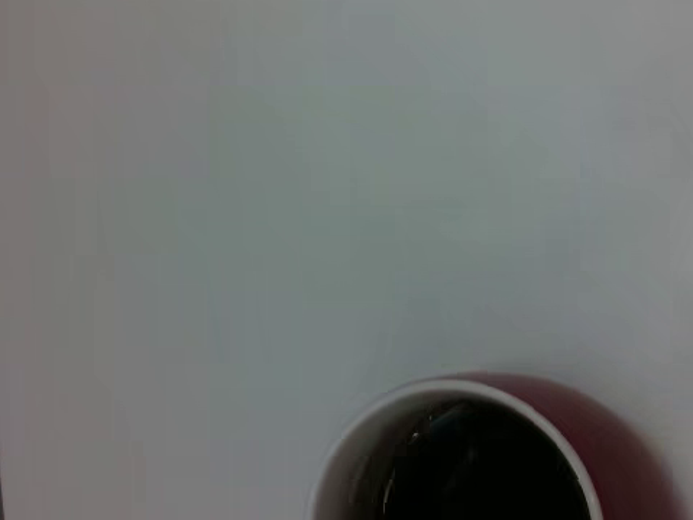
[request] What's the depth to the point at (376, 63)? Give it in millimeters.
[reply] 352 mm
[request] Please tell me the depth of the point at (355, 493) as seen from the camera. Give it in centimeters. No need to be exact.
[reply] 26 cm
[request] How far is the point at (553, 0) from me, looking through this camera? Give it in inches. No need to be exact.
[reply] 13 in
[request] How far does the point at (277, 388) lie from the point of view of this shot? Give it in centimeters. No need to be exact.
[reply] 34 cm
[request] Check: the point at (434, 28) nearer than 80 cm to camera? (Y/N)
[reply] Y
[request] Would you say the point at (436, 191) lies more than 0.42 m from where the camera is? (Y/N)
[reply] N
